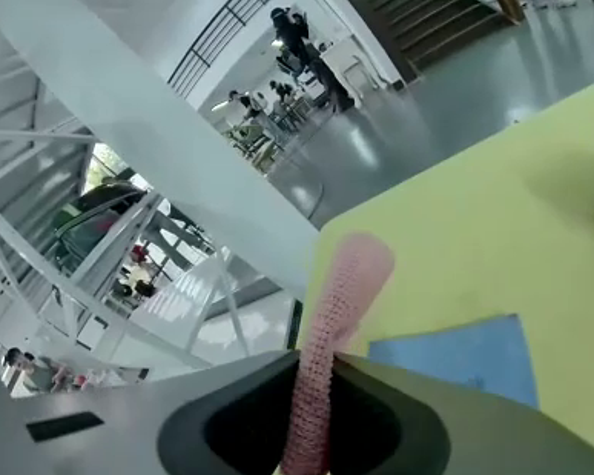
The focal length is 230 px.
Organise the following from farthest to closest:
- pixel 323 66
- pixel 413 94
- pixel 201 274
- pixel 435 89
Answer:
pixel 323 66, pixel 413 94, pixel 435 89, pixel 201 274

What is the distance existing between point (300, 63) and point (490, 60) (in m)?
2.179

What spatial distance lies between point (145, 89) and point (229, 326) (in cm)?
140.1

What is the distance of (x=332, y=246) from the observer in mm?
409

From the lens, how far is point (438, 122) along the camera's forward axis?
1.170 m

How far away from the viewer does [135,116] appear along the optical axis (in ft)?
2.120

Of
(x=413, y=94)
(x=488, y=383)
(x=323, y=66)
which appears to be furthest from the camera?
(x=323, y=66)

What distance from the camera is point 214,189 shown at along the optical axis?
79.9 cm

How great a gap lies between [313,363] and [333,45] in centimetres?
293.4

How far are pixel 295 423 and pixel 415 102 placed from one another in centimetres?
206.5

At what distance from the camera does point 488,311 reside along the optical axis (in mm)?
168

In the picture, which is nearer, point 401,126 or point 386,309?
point 386,309

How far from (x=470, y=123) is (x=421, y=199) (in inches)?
43.18

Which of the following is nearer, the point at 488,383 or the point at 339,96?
the point at 488,383

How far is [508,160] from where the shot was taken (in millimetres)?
233

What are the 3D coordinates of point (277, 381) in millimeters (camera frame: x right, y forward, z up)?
(-8, 74, -51)

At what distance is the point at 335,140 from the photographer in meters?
2.249

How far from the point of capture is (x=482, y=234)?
0.705 feet

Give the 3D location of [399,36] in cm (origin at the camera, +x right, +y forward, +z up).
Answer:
(110.8, 196.9, 224.9)

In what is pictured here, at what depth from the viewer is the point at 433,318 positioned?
20.5cm

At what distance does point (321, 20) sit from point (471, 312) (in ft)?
12.755

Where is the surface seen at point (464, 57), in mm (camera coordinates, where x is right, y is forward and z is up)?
(1437, 1445, 1588)

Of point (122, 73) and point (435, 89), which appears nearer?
point (122, 73)
